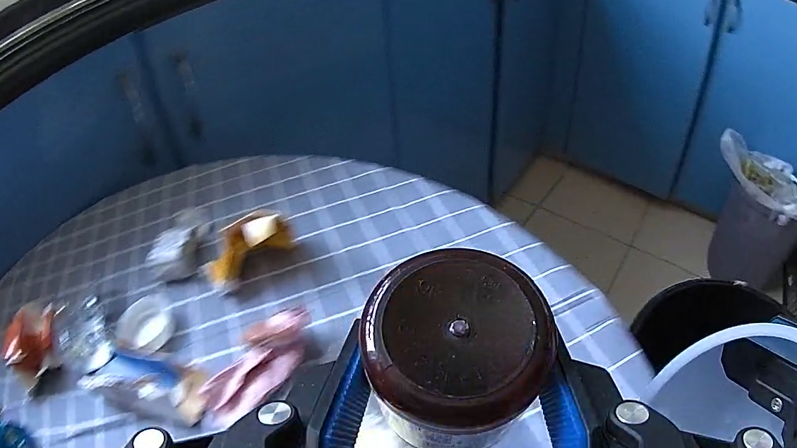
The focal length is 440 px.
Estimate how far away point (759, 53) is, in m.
0.857
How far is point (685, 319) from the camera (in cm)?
38.0
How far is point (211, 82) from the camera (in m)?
0.417
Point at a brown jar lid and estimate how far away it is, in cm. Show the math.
Position in the image: (456, 328)
Endpoints: (359, 339), (555, 339)
Size in the image = 555 - 359 = 196 px
True size ~ 4.5 cm
Depth = focal length * true size / size in the image = 440 * 4.5 / 196 = 10.1 cm
